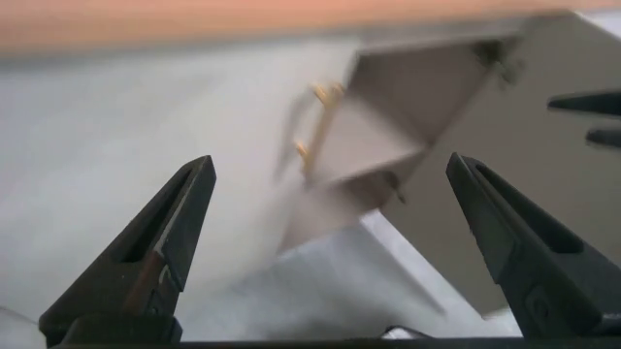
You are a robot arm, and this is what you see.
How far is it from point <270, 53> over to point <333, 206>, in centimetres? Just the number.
64.0
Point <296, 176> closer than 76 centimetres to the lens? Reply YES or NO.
YES.
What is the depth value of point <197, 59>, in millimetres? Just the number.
204
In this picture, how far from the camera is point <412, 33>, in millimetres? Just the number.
307
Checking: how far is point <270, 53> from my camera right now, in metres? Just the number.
0.232
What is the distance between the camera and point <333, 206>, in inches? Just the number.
33.2
